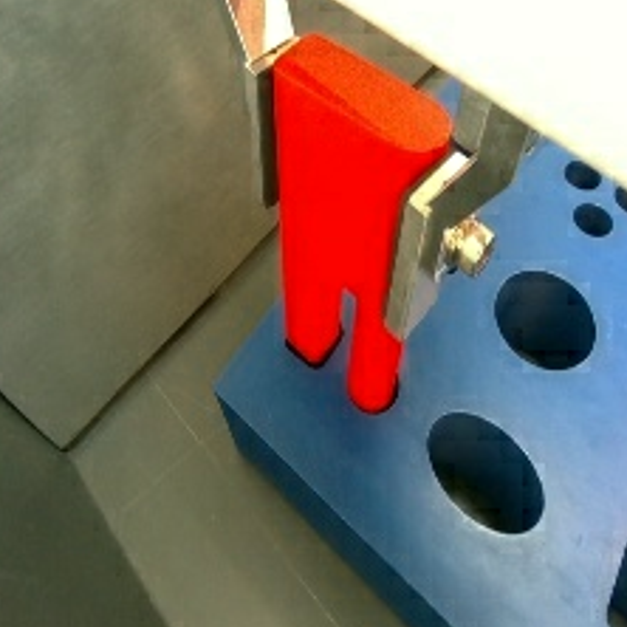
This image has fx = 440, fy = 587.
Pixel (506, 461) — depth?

Its depth is about 18.5 centimetres.

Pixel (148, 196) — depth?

Its depth is about 26.6 centimetres.

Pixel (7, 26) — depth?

Its depth is about 23.3 centimetres.

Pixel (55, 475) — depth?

Its depth is about 22.0 centimetres.

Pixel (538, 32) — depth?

Its depth is about 6.6 centimetres.

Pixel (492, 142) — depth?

Its depth is about 9.4 centimetres.

